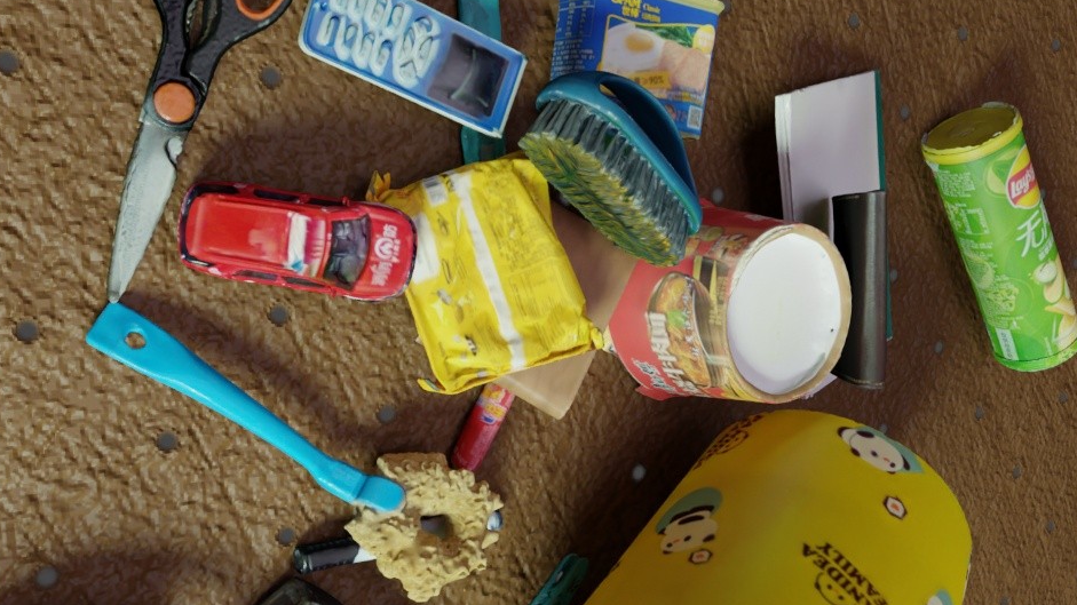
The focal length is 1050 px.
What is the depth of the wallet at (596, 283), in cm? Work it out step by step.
Edges: (594, 230), (520, 399)
Real size across the line of sight ≈ 11.0 cm
Size in pixels = √((594 − 520)² + (399 − 230)²) = 184 px
Distance = focal length × real size ÷ size in pixels = 1050 × 11.0 ÷ 184 = 62.8 cm
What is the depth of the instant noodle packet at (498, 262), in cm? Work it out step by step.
Edges: (460, 166), (517, 373)
Real size across the line of sight ≈ 11.9 cm
Size in pixels = √((517 − 460)² + (373 − 166)²) = 215 px
Distance = focal length × real size ÷ size in pixels = 1050 × 11.9 ÷ 215 = 58.1 cm
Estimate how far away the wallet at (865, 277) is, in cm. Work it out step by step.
Edges: (860, 192), (864, 388)
Real size across the line of sight ≈ 12.7 cm
Size in pixels = √((864 − 860)² + (388 − 192)²) = 196 px
Distance = focal length × real size ÷ size in pixels = 1050 × 12.7 ÷ 196 = 68.0 cm
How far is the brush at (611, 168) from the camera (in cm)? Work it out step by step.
Edges: (541, 90), (698, 230)
Real size across the line of sight ≈ 11.7 cm
Size in pixels = √((698 − 541)² + (230 − 90)²) = 210 px
Distance = focal length × real size ÷ size in pixels = 1050 × 11.7 ÷ 210 = 58.5 cm
